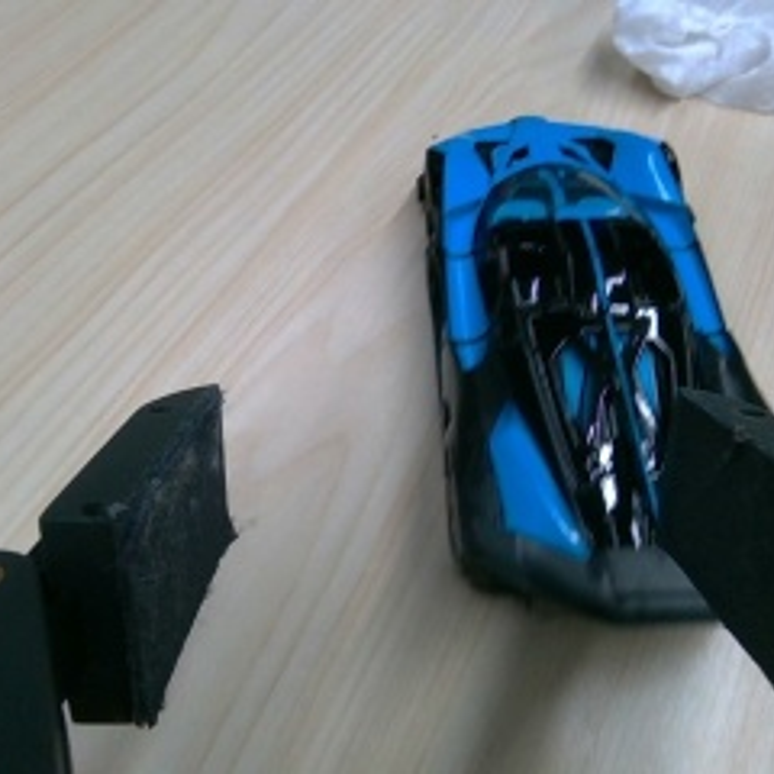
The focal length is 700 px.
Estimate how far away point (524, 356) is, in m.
0.145
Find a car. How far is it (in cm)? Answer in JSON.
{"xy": [582, 330], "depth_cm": 14.5}
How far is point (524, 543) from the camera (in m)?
0.128
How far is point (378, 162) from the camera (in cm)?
22.3
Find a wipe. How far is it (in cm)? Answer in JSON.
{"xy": [746, 53], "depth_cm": 22.3}
